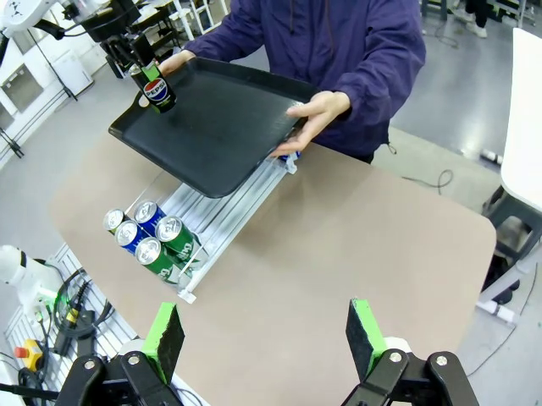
### Which is at less depth: the tray at (221, 127) or point (415, 178)?
tray at (221, 127)

### If you measured from the camera, would point (490, 70) or point (206, 89) be closer?
point (206, 89)

### farther from camera: point (431, 326) than point (433, 106)? Write 1 for yes and 0 for no.
0

### Does the gap between the lens and point (71, 243) exceed 0.6 metres? Write 1 for yes and 0 for no.
1

### how far away is point (450, 12) from the camera in this shot
Give it in m.
2.75

### Give me the direct distance from point (71, 243) to the tray at (221, 127). Give it in m.
0.56

